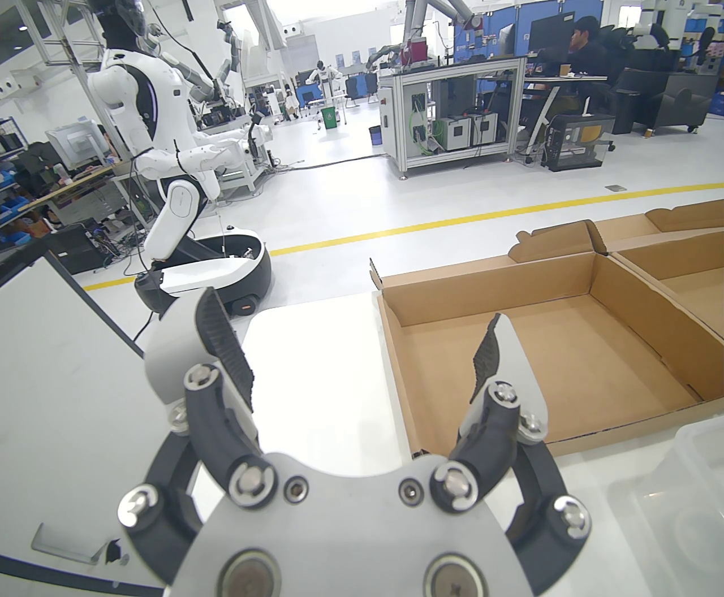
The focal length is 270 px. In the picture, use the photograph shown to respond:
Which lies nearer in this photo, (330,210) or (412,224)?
(412,224)

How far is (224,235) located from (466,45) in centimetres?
325.9

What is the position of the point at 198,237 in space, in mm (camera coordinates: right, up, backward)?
(-1002, 424, -1745)

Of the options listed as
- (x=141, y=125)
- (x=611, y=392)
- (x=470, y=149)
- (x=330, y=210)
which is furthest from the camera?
(x=470, y=149)

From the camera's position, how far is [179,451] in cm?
7.6

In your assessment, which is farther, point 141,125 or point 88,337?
point 141,125

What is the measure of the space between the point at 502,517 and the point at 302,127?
6460 mm

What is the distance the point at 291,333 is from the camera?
0.444 metres

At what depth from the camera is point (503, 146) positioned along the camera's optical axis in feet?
8.965

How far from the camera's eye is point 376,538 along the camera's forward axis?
0.051 m

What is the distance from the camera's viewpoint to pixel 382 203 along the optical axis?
7.946ft

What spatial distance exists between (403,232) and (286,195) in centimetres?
162.0

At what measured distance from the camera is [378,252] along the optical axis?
1.861 metres

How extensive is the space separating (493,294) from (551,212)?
6.704 feet

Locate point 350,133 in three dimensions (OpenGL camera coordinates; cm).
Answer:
(-1.4, 286.0, -451.6)

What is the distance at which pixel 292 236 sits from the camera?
2.247m

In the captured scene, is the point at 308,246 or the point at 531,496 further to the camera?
the point at 308,246

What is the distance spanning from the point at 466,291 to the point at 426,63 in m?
3.054

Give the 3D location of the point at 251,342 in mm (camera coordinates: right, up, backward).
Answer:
(-163, -68, -444)

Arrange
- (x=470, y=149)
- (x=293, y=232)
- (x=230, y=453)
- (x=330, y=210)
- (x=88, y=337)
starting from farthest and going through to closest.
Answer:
(x=470, y=149)
(x=330, y=210)
(x=293, y=232)
(x=88, y=337)
(x=230, y=453)

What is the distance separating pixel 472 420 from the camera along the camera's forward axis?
8.1cm

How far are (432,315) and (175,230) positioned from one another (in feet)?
4.697

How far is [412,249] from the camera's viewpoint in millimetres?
1825
